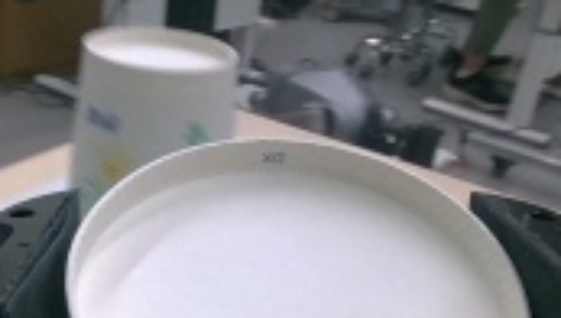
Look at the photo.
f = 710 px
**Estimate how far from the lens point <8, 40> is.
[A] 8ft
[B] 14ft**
A

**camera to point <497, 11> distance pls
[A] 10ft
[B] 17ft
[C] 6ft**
A

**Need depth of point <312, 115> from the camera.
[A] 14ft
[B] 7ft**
B

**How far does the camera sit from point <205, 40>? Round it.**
1ft

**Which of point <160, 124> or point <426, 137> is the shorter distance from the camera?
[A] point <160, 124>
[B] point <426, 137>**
A

